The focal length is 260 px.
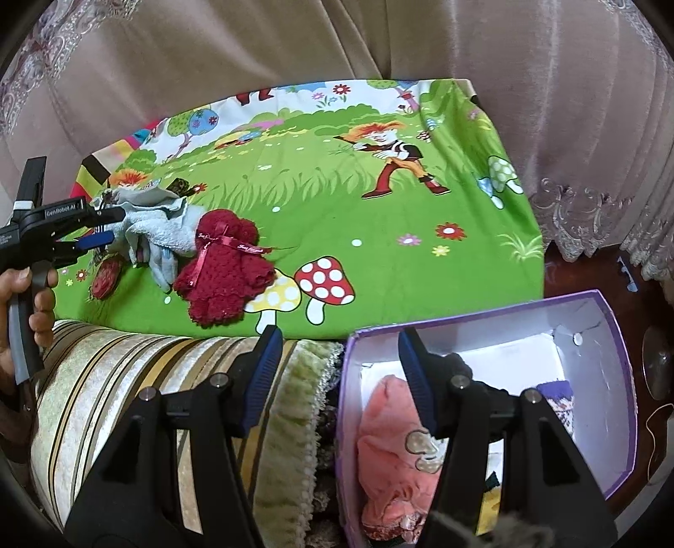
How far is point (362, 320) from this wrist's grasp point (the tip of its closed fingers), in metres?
0.093

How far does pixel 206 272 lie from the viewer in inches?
8.79

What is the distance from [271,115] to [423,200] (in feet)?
1.584

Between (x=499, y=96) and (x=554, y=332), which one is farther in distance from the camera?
(x=499, y=96)

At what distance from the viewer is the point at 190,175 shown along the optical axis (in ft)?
1.422

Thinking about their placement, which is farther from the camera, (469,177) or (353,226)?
(469,177)

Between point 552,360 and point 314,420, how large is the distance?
1.079 feet

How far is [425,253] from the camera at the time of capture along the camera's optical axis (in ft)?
0.845

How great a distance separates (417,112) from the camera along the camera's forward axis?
47.1 cm

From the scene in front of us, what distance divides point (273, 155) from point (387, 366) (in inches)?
15.21

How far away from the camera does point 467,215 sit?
28.6 cm

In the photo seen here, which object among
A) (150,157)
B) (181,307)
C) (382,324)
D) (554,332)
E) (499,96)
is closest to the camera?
(382,324)

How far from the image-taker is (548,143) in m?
0.502

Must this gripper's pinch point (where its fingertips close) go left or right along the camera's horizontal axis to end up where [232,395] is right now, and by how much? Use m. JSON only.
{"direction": "left", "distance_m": 0.036}

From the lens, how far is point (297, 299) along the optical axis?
0.781 ft

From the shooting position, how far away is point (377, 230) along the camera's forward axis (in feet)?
0.929

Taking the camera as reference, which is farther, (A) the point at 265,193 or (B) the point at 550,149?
(B) the point at 550,149

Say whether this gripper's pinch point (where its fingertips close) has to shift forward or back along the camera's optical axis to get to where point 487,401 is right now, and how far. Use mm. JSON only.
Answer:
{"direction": "back", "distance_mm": 67}

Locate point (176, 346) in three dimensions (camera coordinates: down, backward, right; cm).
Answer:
(7.0, -17.8, -13.7)

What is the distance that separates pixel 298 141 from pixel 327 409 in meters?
0.446

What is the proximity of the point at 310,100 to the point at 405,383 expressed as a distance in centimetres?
64.0

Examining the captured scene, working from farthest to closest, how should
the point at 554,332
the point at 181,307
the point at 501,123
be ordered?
the point at 501,123
the point at 554,332
the point at 181,307

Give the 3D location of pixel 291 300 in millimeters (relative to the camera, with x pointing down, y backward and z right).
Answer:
(36, -238, -46)

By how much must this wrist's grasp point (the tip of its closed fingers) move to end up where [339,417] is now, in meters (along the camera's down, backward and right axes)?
(0.075, -0.034, -0.002)

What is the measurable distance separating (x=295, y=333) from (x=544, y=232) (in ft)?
3.065

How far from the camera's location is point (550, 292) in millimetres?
838

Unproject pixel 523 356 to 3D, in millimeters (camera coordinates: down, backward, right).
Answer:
(126, -267, 245)
